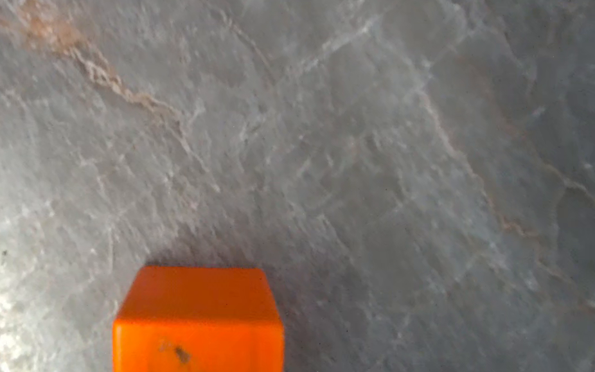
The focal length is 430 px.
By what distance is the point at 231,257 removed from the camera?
104 millimetres

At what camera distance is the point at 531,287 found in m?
0.121

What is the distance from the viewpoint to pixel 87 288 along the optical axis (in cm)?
9.6

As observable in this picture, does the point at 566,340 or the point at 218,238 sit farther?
the point at 566,340

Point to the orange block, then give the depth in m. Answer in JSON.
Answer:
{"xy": [194, 350], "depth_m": 0.073}

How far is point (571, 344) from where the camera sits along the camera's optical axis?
0.409ft

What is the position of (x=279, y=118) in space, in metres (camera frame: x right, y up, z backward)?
(-0.005, 0.015, -0.103)

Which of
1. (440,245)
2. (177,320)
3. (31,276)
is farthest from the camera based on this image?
(440,245)

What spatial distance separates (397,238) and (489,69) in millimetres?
41

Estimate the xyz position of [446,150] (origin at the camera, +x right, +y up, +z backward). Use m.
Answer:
(0.033, 0.008, -0.112)

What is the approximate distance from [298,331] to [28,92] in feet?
0.275

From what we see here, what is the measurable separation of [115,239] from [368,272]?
0.061 metres

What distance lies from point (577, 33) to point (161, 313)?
0.108 m

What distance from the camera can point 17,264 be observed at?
92 millimetres

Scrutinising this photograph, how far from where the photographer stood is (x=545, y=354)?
0.124 m

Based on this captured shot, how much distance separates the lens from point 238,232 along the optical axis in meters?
0.103

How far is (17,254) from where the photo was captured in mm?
92

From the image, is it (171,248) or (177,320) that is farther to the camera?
(171,248)
